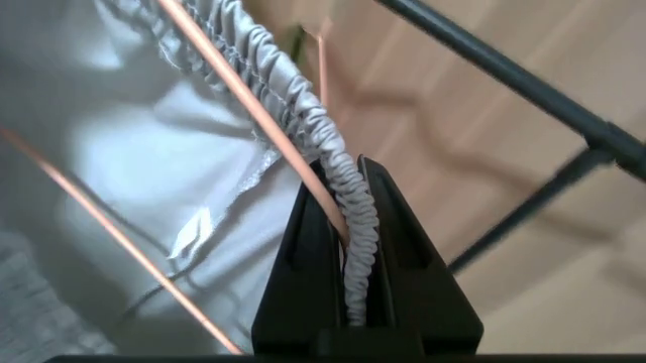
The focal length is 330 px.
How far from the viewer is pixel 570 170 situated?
0.976 ft

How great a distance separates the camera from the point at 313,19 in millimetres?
470

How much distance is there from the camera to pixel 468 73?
17.74 inches
